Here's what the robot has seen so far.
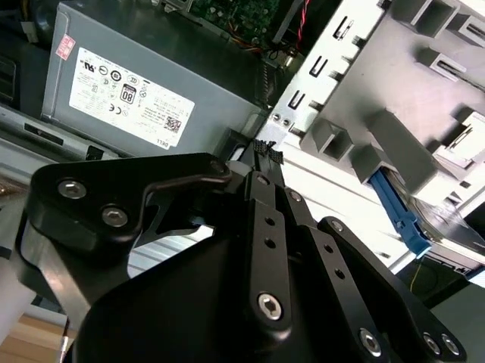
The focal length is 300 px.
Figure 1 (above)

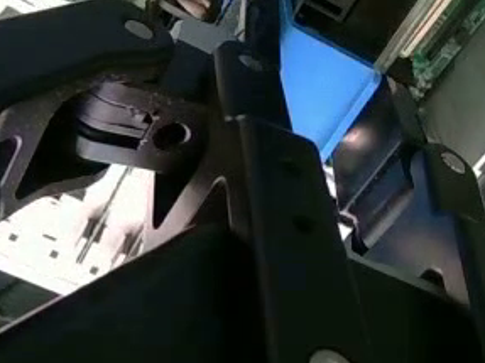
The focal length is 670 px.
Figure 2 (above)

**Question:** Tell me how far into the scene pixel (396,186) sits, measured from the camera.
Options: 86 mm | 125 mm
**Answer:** 125 mm

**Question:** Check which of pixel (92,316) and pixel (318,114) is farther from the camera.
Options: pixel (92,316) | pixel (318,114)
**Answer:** pixel (318,114)

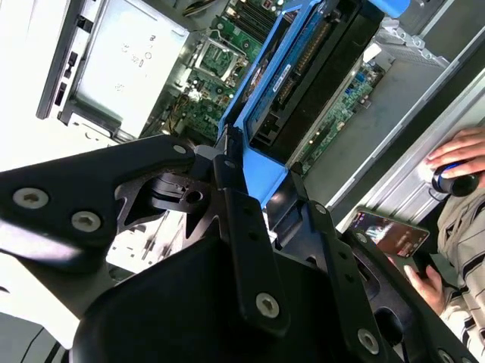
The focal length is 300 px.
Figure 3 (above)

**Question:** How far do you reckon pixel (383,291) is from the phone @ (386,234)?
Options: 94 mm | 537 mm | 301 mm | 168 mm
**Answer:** 537 mm

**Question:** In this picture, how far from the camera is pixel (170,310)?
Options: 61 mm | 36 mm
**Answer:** 61 mm

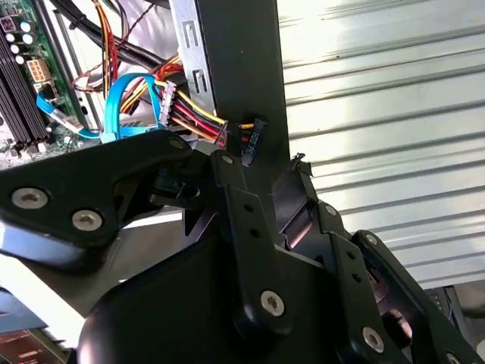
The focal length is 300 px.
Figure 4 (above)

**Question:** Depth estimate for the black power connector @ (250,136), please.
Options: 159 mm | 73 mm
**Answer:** 159 mm

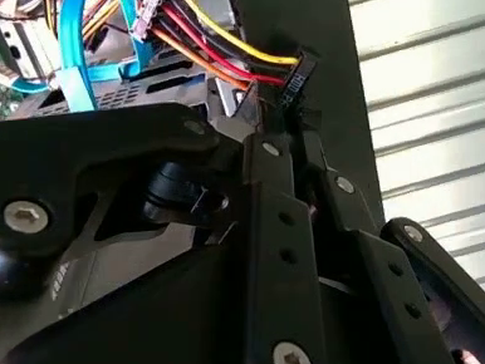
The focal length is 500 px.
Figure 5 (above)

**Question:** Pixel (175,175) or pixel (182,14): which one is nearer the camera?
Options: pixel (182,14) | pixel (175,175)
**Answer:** pixel (175,175)

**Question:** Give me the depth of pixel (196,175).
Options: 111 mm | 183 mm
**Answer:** 111 mm

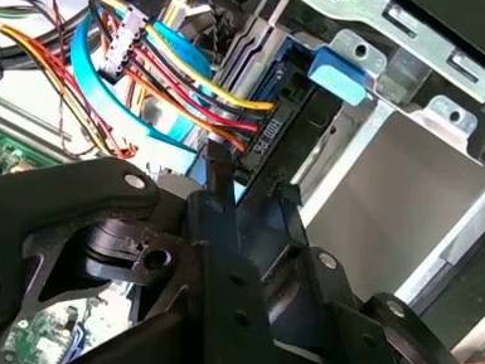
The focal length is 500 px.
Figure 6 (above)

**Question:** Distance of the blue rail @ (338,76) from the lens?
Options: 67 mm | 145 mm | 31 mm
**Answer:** 145 mm

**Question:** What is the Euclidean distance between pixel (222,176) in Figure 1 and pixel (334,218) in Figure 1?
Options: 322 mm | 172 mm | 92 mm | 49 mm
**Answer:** 49 mm

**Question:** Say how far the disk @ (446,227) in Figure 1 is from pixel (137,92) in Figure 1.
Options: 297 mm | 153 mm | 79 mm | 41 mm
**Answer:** 297 mm

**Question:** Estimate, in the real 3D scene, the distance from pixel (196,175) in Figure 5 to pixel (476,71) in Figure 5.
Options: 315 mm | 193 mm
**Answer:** 315 mm

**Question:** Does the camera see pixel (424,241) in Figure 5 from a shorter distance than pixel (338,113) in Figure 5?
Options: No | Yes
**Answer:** Yes

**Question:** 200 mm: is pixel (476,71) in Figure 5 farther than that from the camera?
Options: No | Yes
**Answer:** Yes

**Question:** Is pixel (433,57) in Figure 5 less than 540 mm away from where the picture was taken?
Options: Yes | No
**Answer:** Yes

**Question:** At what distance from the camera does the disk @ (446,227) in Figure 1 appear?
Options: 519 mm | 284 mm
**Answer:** 284 mm

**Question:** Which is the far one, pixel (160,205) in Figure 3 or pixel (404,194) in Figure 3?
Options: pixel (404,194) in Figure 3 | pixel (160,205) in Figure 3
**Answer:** pixel (404,194) in Figure 3

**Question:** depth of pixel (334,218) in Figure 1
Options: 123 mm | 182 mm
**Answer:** 123 mm

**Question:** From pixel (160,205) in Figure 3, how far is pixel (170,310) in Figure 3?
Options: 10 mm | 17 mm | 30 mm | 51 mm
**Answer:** 51 mm

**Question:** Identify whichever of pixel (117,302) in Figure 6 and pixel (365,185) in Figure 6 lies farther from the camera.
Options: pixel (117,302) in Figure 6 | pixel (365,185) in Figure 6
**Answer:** pixel (117,302) in Figure 6

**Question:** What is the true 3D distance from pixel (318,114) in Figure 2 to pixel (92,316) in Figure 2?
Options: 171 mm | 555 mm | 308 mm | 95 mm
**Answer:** 95 mm

